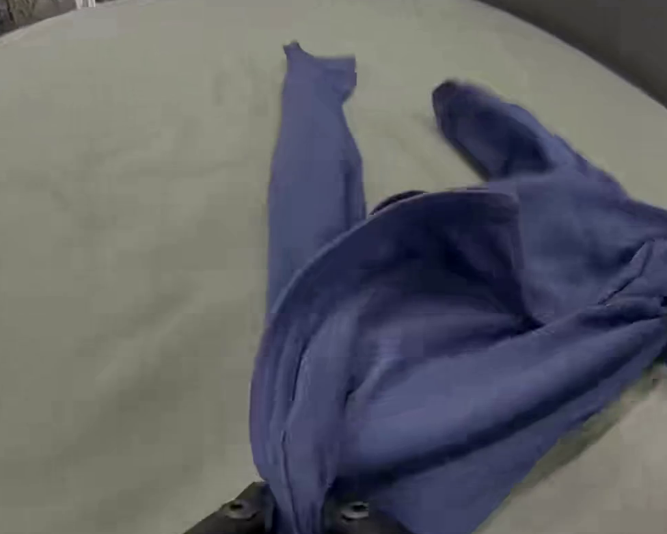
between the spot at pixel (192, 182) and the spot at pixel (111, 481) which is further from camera the spot at pixel (192, 182)
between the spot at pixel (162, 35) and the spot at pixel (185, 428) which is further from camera the spot at pixel (162, 35)
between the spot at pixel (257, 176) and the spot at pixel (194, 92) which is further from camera the spot at pixel (194, 92)
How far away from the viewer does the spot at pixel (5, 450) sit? about 122 mm
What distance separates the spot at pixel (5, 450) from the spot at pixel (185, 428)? about 93 mm
